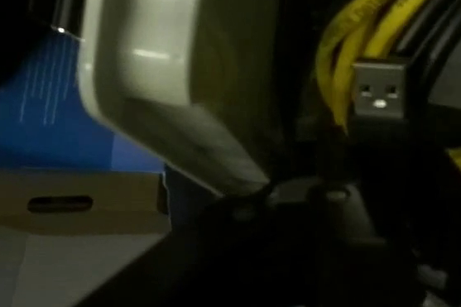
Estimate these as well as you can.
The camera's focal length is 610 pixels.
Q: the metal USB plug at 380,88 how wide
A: Something like 13 mm.
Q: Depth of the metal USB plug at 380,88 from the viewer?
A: I'd say 154 mm.
